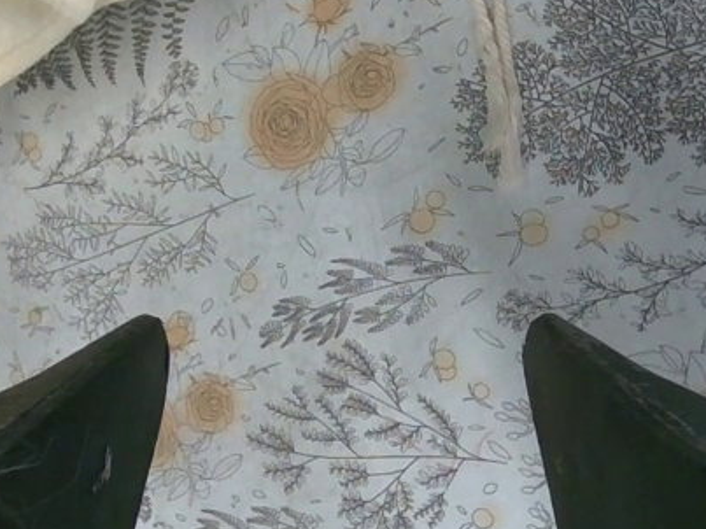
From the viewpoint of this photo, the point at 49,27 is 0.269 m away.
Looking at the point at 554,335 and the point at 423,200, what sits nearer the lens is the point at 554,335.
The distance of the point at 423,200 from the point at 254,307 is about 0.096 m.
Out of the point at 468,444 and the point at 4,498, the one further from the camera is the point at 468,444.
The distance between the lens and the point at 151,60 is 0.371 m.
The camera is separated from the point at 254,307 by 0.359 m.
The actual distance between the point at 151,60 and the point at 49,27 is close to 0.103 m.
